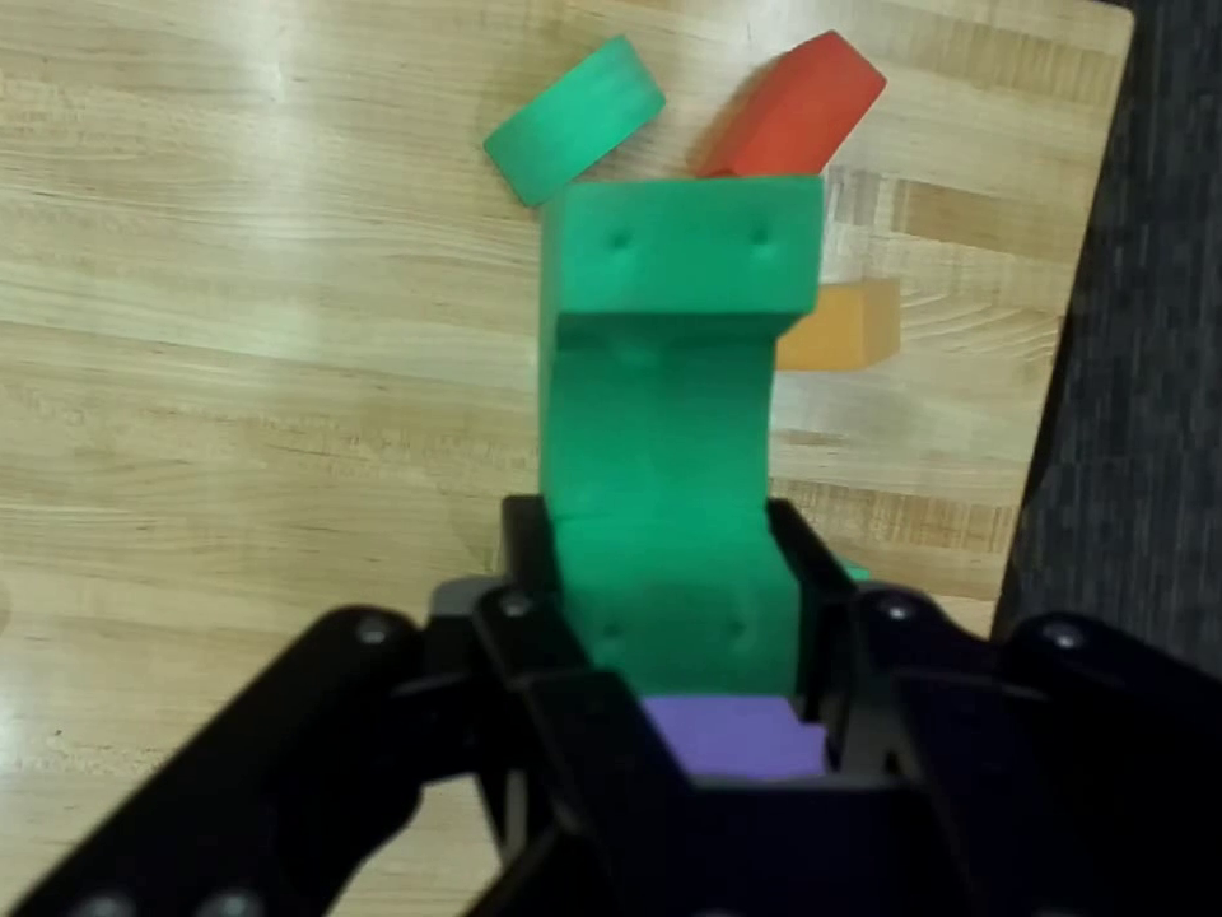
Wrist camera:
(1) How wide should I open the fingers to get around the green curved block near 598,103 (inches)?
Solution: Around 1.4 inches
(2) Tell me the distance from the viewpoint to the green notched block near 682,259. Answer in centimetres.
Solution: Around 13.8 centimetres
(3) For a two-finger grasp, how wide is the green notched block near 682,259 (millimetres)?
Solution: Around 38 millimetres
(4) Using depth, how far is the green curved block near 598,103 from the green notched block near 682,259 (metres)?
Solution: Around 0.281 metres
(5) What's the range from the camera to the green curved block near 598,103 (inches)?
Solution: Around 15.4 inches
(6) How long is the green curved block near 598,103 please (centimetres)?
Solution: Around 7.5 centimetres
